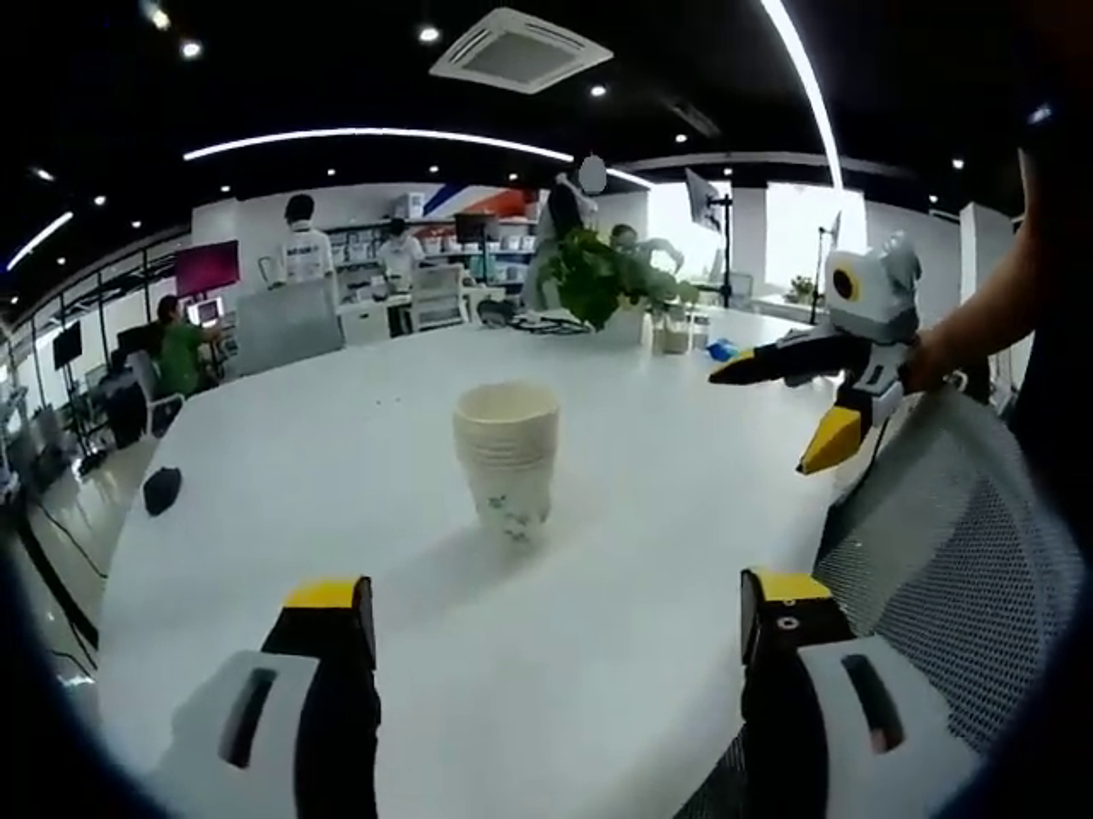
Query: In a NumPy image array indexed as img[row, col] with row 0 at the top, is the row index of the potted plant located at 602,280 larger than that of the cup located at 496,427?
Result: no
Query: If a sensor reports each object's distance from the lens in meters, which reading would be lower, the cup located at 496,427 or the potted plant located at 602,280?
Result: the cup
